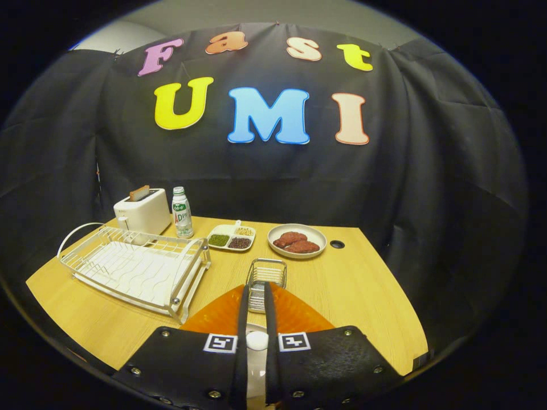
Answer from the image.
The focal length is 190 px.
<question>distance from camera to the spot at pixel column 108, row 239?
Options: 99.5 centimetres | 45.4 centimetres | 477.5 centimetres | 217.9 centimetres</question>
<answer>45.4 centimetres</answer>
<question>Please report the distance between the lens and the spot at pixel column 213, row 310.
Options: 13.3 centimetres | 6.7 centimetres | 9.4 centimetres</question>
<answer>9.4 centimetres</answer>
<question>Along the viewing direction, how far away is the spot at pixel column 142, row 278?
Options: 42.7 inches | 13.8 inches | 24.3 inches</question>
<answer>13.8 inches</answer>
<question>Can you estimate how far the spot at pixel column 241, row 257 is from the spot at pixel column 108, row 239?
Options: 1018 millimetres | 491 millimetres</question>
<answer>491 millimetres</answer>
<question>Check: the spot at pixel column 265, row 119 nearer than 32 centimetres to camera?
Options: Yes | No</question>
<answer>No</answer>
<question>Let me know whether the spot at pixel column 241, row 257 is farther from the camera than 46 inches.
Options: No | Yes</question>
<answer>No</answer>
